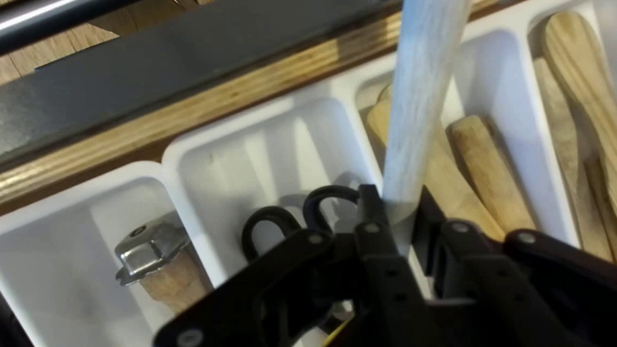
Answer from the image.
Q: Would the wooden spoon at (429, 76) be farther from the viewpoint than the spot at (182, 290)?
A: No.
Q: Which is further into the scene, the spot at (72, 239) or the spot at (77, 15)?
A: The spot at (72, 239).
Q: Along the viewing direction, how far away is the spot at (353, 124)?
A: Roughly 20 cm.
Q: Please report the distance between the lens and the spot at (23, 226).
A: Roughly 19 cm.
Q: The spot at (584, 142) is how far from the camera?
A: Roughly 24 cm.
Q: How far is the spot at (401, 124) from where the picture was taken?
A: Roughly 12 cm.
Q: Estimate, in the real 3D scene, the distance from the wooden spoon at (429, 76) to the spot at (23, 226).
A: Roughly 20 cm.
